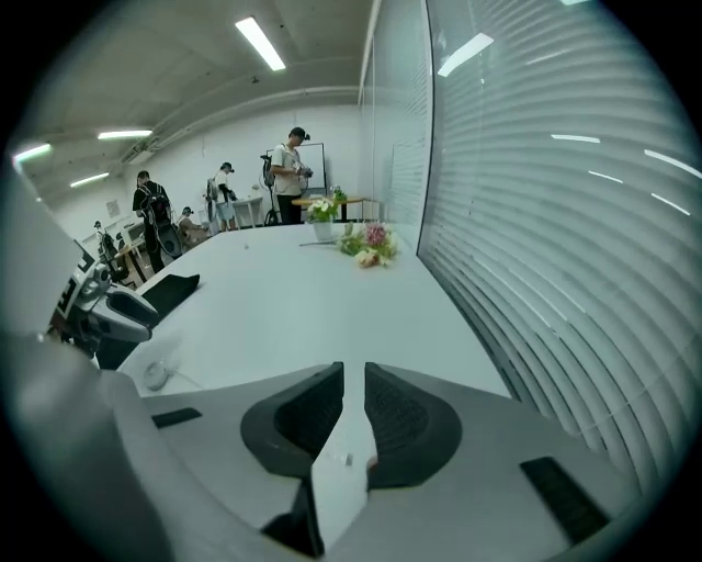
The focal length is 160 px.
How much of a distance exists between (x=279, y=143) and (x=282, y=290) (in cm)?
403.3

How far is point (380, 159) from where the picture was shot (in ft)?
3.305

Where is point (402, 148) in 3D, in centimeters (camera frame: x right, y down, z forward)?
(20.4, -57.7, 58.4)

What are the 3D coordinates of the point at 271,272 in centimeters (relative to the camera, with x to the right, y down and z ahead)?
(-21.8, -2.7, 41.0)

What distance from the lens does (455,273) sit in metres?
0.358

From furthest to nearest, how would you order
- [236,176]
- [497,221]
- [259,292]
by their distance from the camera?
[236,176]
[259,292]
[497,221]

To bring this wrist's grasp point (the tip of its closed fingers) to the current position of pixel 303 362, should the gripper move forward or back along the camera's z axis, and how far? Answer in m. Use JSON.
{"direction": "forward", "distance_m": 0.097}

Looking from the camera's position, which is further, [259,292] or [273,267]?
[273,267]

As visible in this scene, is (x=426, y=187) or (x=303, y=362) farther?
(x=426, y=187)

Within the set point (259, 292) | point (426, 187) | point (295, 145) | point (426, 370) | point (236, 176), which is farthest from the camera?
point (236, 176)

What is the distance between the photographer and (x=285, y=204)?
207.5 cm

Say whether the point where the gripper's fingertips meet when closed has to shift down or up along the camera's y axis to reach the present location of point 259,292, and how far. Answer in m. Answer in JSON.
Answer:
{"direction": "up", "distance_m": 0.032}

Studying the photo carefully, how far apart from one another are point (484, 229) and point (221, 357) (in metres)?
0.489

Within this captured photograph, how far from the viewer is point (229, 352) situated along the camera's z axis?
20.6 cm

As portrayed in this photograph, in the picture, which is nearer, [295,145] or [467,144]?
[467,144]

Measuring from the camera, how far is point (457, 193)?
31.3 cm

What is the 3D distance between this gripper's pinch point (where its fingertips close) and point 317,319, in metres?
0.175

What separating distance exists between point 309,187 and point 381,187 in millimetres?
2690

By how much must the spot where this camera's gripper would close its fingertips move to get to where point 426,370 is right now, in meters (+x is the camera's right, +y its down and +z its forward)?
(0.100, 0.060, 0.084)

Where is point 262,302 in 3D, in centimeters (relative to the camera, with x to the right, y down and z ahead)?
(-18.5, 3.9, 30.9)

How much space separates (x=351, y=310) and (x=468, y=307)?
0.812 ft

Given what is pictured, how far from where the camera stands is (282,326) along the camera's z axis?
10.14 inches

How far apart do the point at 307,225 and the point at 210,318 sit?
67.3 centimetres

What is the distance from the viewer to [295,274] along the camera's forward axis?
398mm

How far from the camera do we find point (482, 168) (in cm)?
22.4

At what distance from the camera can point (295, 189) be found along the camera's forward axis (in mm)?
2002

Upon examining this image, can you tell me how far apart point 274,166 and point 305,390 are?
2.453 meters
